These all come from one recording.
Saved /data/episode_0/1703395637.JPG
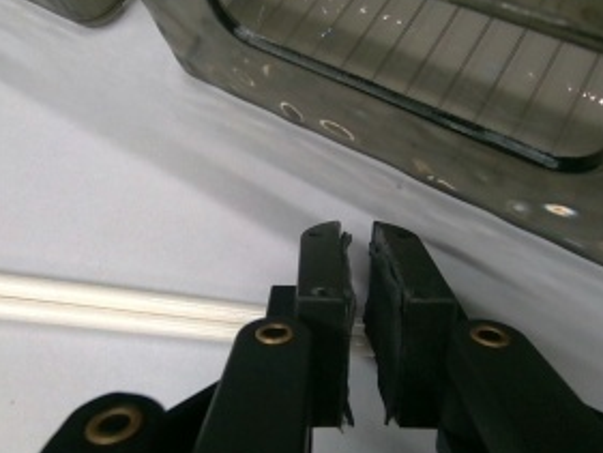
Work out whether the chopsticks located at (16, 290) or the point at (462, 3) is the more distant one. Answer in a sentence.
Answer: The chopsticks located at (16, 290) sit farther back.
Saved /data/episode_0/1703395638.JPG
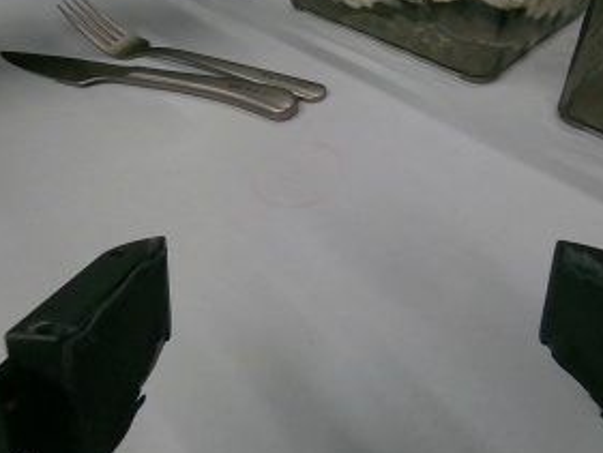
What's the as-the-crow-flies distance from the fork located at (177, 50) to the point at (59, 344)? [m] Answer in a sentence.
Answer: The distance is about 0.255 metres.
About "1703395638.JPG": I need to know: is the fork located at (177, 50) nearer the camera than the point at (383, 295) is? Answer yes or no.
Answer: No
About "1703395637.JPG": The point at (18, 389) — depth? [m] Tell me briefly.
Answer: Depth: 0.117 metres.
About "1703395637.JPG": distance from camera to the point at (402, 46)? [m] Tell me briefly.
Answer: Depth: 0.138 metres.
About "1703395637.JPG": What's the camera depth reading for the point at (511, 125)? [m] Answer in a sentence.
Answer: It's 0.123 metres away.
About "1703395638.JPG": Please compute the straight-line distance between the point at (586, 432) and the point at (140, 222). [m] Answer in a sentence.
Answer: They're about 0.170 metres apart.
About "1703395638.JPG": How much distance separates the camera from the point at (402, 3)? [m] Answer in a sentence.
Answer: The camera is 0.224 metres from the point at (402, 3).
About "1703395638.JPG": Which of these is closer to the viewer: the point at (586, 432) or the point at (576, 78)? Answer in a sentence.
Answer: The point at (586, 432) is nearer.
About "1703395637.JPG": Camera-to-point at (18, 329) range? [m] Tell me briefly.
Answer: 0.122 metres or so.
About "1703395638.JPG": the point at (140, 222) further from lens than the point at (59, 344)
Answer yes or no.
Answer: Yes
